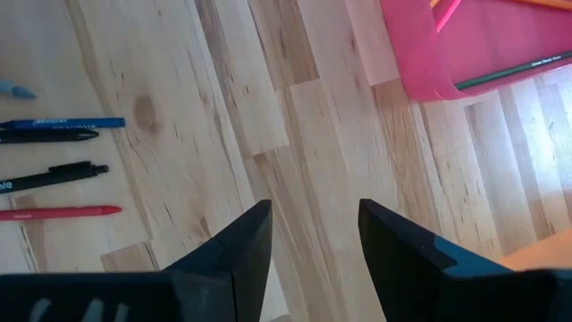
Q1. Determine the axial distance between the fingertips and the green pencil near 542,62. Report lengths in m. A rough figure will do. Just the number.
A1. 0.22

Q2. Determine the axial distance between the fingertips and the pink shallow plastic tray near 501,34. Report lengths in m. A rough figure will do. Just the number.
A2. 0.22

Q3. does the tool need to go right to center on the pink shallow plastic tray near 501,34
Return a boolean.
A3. true

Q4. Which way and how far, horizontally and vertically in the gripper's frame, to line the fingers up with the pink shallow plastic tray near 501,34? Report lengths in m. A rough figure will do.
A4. right 0.20; up 0.07

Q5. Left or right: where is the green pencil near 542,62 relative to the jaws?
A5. right

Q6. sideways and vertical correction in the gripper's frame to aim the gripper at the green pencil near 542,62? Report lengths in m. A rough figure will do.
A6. right 0.25; up 0.05

